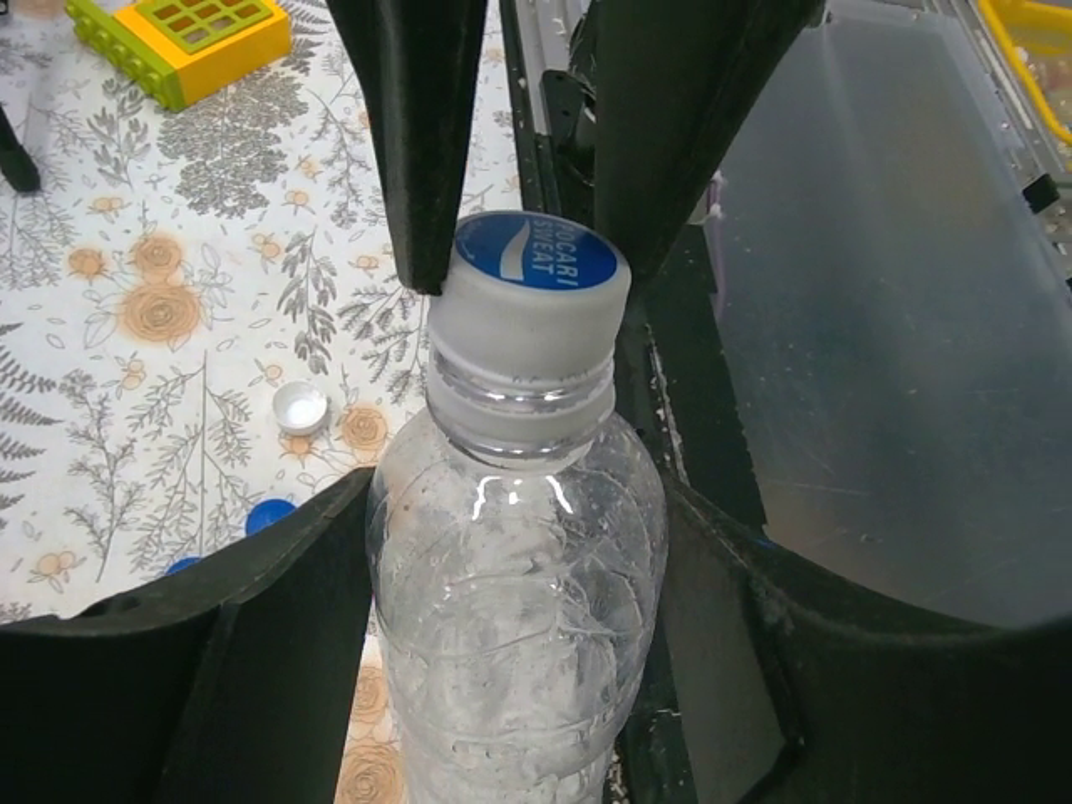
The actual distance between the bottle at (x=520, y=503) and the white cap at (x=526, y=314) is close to 0.03 meters.
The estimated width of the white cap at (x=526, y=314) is 0.03 meters.
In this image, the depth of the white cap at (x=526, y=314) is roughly 0.09 meters.
